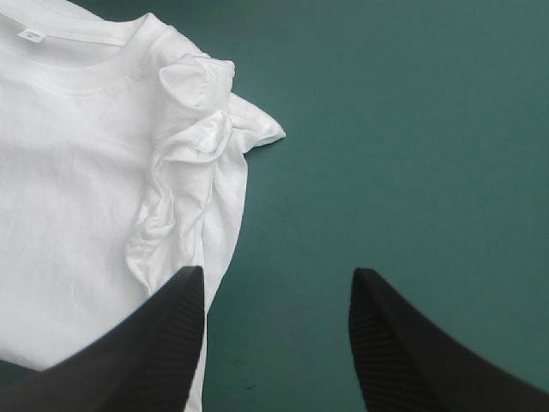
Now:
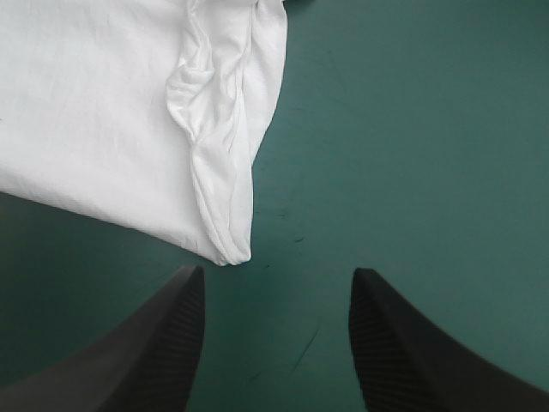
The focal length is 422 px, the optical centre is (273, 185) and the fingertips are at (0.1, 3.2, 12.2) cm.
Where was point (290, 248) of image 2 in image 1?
[241, 396]
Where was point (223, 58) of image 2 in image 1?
[184, 214]
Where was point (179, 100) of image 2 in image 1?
[138, 255]
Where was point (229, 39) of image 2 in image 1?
[191, 194]
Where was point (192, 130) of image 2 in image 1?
[150, 284]
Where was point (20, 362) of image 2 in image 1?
out of view
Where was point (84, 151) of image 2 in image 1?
[39, 301]
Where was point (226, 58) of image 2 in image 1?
[187, 214]
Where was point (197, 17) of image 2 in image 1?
[160, 175]
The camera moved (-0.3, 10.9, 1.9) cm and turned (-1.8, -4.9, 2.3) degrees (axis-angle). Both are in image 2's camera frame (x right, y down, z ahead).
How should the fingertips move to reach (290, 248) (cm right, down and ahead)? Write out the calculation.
Match in image 1: (241, 396)
Lens distortion: small
Without the rotation = (241, 396) rotated by (1.8, 4.9, -2.3) degrees = (285, 380)
Parallax in y = 380 − 248 = 132 px
Pixels from centre = 380 − 185 = 195 px
Depth = (focal length × move down − pixels from centre × move ahead) / parallax = (422 × 10.9 − 195 × 1.9) / 132 = (4599.8 − 370.5) / 132 = 4229.3 / 132 = 32.0 cm
Right of the camera = (x − centre x) × depth / focal length = (290 − 273) × 32.0 / 422 = 1.3 cm
Down from the camera = (y − centre y) × depth / focal length = (248 − 185) × 32.0 / 422 = 4.8 cm
Offset = (right, down, depth) − fingertips = (1.3, 4.8, 32.0) − (0.1, 3.2, 12.2) = (1.2, 1.6, 19.8) cm
Between the fingers? no
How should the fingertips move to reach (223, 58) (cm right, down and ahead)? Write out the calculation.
Match in image 1: (184, 214)
Lens distortion: small
Without the rotation = (184, 214) rotated by (1.8, 4.9, -2.3) degrees = (222, 203)
Parallax in y = 203 − 58 = 145 px
Pixels from centre = 203 − 185 = 18 px
Depth = (focal length × move down − pixels from centre × move ahead) / parallax = (422 × 10.9 − 18 × 1.9) / 145 = (4599.8 − 34.2) / 145 = 4565.6 / 145 = 31.5 cm
Right of the camera = (x − centre x) × depth / focal length = (223 − 273) × 31.5 / 422 = -3.7 cm
Down from the camera = (y − centre y) × depth / focal length = (58 − 185) × 31.5 / 422 = -9.5 cm
Offset = (right, down, depth) − fingertips = (-3.7, -9.5, 31.5) − (0.1, 3.2, 12.2) = (-3.8, -12.7, 19.3) cm
Between the fingers? no
